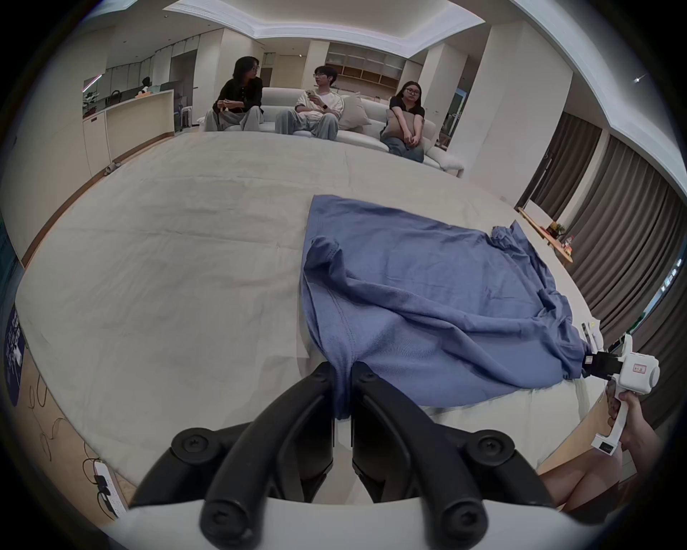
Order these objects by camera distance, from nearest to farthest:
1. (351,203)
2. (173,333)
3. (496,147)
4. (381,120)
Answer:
(173,333) < (351,203) < (496,147) < (381,120)

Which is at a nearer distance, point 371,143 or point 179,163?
point 179,163

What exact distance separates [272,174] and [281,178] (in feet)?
0.109

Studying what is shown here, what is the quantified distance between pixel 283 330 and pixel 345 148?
80.4cm

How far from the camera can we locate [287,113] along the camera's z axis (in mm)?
1259

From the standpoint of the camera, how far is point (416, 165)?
0.810m

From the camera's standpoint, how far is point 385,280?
0.824 ft

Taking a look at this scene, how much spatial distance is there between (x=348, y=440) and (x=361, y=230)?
0.906 feet

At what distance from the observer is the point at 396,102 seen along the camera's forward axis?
150.3 centimetres

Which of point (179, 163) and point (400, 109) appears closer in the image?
point (179, 163)

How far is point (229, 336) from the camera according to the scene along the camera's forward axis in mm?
170

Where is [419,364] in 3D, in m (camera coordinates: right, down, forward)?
(0.069, 0.080, 0.165)

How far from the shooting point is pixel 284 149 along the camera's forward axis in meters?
0.556

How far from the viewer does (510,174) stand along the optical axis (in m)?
1.420

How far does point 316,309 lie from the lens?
0.186 metres

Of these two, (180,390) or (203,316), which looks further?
(203,316)

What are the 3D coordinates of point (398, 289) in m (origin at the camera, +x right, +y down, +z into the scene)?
(0.055, 0.013, 0.198)

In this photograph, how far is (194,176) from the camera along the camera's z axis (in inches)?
13.89

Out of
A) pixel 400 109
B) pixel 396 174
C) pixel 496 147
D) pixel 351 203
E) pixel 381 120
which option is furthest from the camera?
pixel 381 120

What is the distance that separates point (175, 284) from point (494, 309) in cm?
44.7

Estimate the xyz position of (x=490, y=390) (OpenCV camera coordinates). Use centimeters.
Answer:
(15.7, 12.2, 15.7)

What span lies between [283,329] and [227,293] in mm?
76

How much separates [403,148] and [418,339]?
179.8cm
